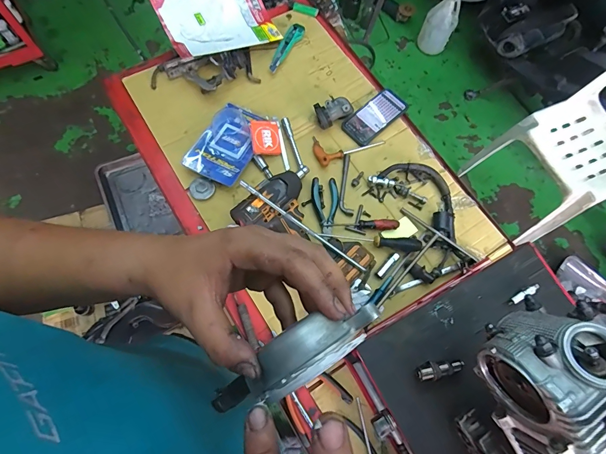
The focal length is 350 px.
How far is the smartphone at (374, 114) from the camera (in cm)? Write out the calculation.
Opposite edges: (350, 137), (397, 96)
True size across the view ≈ 15.1 cm
Apparent size = √((397 − 350)² + (137 − 96)²) = 62 px
Distance = focal length × true size / apparent size = 350 × 15.1 / 62 = 85.2 cm
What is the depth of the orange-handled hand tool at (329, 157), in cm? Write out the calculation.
Opposite edges: (313, 139), (384, 142)
True size across the view ≈ 16.7 cm
Apparent size = √((384 − 313)² + (142 − 139)²) = 71 px
Distance = focal length × true size / apparent size = 350 × 16.7 / 71 = 82.3 cm
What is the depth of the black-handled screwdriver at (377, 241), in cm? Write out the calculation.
Opposite edges: (338, 238), (421, 241)
True size across the view ≈ 17.2 cm
Apparent size = √((421 − 338)² + (241 − 238)²) = 83 px
Distance = focal length × true size / apparent size = 350 × 17.2 / 83 = 72.5 cm
